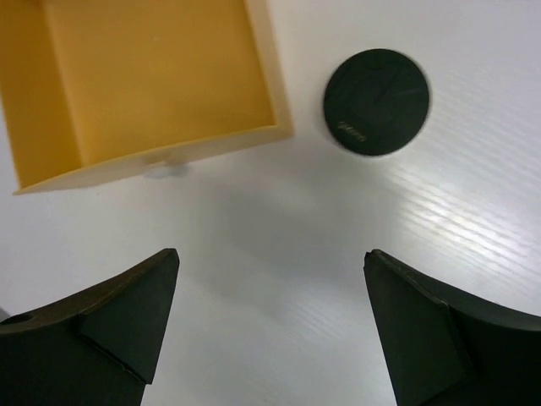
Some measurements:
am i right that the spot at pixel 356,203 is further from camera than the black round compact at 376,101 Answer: Yes
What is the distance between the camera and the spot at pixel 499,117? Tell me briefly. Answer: Depth: 20.1 cm.
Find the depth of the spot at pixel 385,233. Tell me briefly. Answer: It's about 22.3 cm away.
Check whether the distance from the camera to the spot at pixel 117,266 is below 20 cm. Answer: No
